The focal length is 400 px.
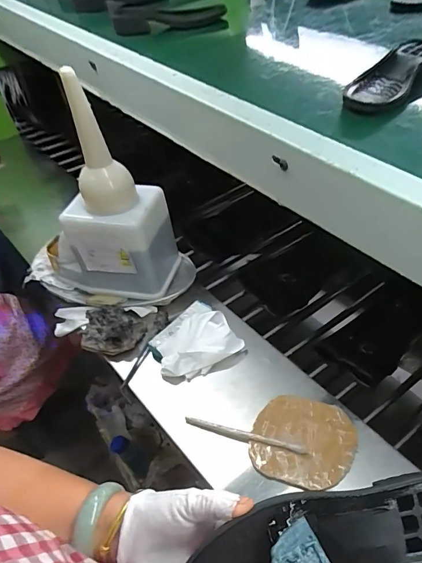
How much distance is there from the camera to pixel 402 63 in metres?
0.62

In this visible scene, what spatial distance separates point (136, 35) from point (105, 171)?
0.35m

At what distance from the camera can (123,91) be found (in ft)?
2.57

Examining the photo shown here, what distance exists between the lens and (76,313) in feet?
2.70

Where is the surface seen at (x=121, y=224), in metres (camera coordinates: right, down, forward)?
(-0.142, -0.079, 0.738)

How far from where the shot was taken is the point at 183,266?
2.907 feet

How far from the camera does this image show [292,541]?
8.77 inches

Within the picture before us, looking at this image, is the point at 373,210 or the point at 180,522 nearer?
the point at 180,522

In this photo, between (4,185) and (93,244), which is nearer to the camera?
(93,244)

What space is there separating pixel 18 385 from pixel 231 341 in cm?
80.2

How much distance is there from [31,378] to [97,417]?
0.939 feet

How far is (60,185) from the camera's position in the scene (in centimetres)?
158.6

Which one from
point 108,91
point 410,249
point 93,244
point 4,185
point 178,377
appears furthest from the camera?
point 4,185

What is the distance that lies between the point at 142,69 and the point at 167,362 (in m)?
0.44

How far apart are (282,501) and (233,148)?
449 millimetres

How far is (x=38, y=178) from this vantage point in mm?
1569

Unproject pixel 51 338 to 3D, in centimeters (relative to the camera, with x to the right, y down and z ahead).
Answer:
(-43.3, 18.0, 117.4)

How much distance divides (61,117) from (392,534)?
1543mm

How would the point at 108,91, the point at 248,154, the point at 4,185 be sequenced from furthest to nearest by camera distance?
the point at 4,185, the point at 108,91, the point at 248,154

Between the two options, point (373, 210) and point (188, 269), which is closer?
point (373, 210)

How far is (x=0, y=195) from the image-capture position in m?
1.55

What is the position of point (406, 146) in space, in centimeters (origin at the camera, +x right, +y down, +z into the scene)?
(22.8, -14.6, 48.3)

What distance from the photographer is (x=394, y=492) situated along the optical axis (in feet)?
0.78
